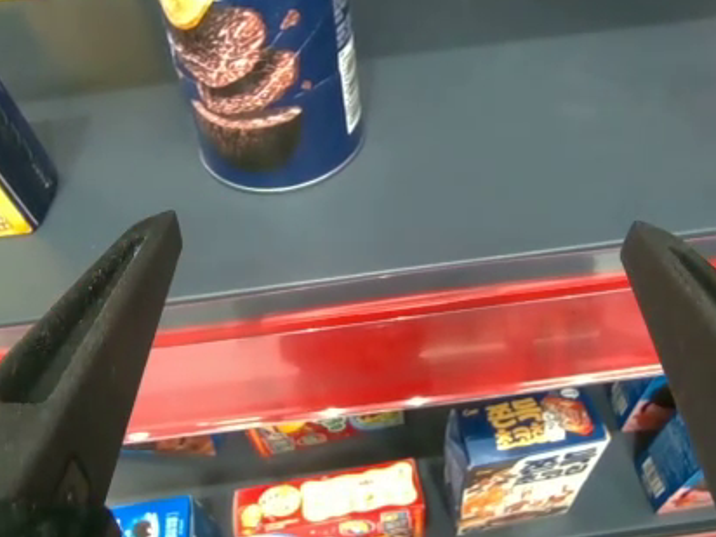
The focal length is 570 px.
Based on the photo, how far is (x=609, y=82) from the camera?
0.242 m

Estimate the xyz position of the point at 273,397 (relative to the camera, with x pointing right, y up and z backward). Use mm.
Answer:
(-29, -44, -194)

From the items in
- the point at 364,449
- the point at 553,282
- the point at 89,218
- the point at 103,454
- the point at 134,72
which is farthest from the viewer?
the point at 364,449

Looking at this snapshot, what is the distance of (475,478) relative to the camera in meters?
0.414

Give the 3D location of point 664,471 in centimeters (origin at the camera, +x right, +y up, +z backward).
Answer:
(26.1, -17.3, -48.2)

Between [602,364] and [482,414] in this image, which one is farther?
[482,414]

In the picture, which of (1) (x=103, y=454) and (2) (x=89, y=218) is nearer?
(1) (x=103, y=454)

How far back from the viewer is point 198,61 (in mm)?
179

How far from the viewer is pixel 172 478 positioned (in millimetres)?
551

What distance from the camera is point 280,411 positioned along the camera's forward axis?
0.644ft

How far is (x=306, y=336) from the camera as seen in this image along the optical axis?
7.21 inches

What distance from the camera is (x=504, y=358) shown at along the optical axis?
191mm

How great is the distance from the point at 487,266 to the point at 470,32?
0.483 ft

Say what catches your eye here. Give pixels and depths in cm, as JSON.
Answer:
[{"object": "blue can", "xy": [271, 72], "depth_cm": 17.9}]

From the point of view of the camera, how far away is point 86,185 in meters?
0.228

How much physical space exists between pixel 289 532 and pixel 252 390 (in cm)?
30.5

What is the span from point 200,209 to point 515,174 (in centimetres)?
11.8

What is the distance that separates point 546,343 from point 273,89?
12.2cm
